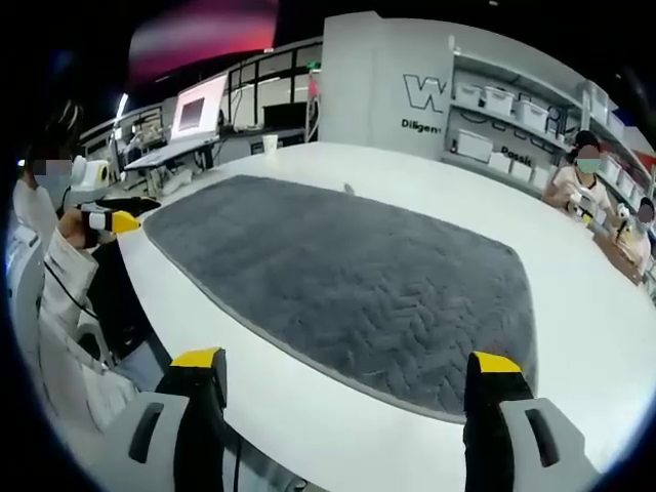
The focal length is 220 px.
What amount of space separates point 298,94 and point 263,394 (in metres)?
4.254

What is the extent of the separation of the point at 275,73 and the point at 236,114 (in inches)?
57.02

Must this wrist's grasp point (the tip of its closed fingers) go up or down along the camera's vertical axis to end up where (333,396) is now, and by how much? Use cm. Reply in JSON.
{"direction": "down", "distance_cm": 5.0}

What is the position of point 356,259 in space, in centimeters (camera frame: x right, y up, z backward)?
(2.1, -0.6, -26.7)

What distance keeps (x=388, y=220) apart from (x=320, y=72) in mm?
3065

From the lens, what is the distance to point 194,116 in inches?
21.36

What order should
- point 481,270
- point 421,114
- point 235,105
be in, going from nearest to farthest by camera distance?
point 481,270 < point 421,114 < point 235,105

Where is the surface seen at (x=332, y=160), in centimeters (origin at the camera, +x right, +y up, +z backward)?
(-2.3, 34.7, -74.4)

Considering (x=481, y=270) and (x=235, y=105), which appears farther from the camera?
(x=235, y=105)

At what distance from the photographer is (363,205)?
1.328ft

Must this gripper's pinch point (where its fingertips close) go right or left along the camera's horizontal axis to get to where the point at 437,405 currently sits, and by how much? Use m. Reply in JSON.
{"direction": "right", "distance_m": 0.064}

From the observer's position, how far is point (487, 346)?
0.162 m

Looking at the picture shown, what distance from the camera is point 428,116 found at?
207.9 cm

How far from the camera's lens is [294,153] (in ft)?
2.868

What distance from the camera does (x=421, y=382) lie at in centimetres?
14.2

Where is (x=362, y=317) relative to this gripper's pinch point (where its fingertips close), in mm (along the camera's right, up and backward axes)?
(11, -3, -69)

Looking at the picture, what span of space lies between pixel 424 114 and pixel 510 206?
2252mm

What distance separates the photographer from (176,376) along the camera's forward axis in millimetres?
62

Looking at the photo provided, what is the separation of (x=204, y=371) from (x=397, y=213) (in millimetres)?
377

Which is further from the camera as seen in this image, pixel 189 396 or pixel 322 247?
pixel 322 247

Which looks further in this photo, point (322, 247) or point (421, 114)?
point (421, 114)

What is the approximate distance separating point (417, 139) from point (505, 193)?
6.685 feet

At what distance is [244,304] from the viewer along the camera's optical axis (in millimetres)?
201

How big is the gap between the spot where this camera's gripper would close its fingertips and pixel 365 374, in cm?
4.5

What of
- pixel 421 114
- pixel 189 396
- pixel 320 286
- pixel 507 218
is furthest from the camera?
pixel 421 114

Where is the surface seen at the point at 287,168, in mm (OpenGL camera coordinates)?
(-163, 275, -638)

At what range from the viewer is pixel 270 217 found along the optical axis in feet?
1.159
